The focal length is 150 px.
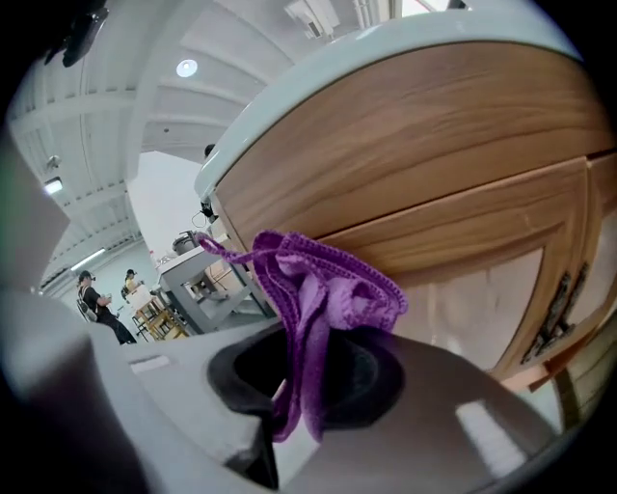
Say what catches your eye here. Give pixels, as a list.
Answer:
- bunched cloth (324,290)
- sink cabinet (414,165)

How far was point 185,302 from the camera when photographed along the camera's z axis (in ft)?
1.703

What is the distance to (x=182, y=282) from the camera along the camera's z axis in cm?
52.5

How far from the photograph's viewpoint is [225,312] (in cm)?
65.9
